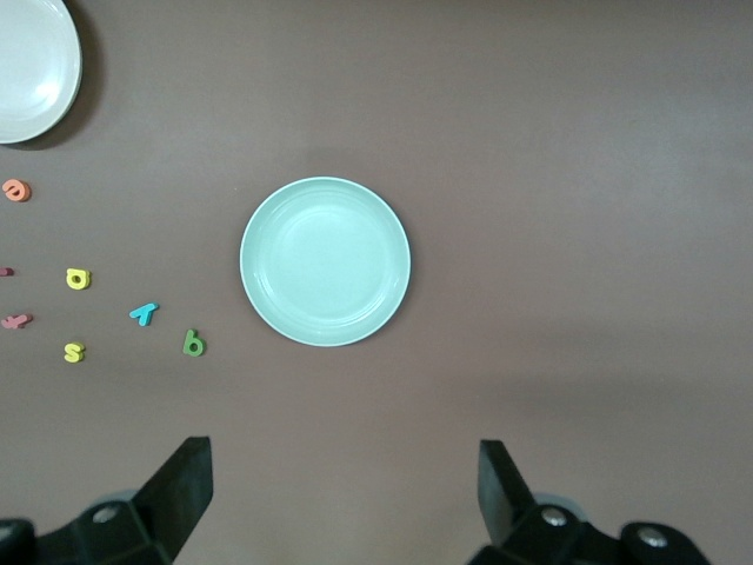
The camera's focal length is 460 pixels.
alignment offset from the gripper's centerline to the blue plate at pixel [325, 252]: Left by 2 in and up by 2 in
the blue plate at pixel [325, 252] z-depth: 22 in
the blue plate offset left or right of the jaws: Left by 2 in
